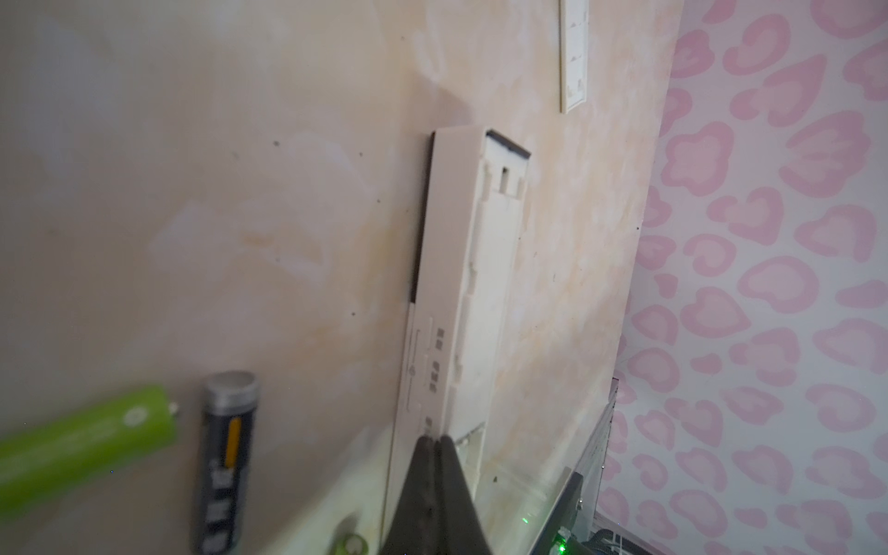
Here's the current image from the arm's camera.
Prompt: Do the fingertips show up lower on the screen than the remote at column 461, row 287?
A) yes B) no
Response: A

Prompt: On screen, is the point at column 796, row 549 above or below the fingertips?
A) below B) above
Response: A

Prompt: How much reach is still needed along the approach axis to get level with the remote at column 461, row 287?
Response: 0.7 inches.

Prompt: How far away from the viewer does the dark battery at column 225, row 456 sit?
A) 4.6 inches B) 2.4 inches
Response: B

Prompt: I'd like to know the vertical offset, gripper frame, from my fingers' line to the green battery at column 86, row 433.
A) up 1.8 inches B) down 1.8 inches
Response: A

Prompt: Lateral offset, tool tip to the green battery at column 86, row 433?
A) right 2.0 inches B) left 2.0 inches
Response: B

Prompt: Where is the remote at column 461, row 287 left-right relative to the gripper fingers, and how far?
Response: Right 0.4 inches.

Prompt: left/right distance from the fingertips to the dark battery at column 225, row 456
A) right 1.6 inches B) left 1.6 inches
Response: B

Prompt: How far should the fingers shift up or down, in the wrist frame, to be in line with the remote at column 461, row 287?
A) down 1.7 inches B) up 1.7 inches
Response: B

